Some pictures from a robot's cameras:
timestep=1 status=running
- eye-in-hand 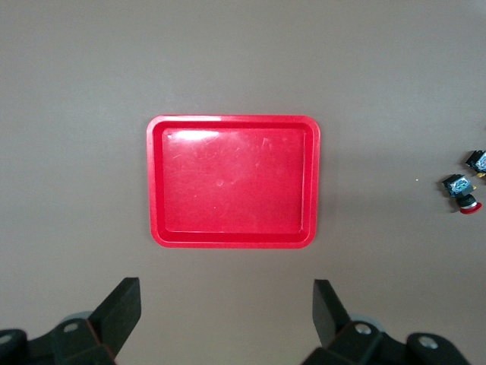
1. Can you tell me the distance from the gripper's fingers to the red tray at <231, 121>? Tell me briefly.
Estimated at 43.9 cm.
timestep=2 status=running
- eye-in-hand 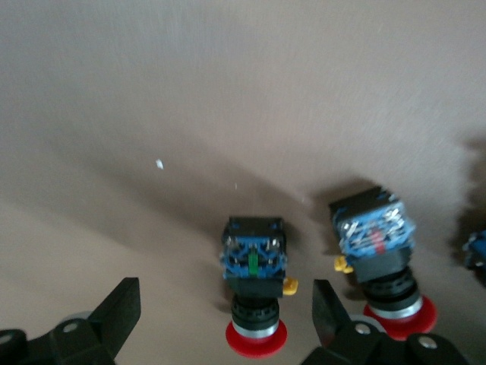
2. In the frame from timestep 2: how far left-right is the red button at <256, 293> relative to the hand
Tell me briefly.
1.6 cm right, more or less.
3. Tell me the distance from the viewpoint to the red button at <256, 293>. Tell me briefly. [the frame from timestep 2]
Depth: 16.4 cm.
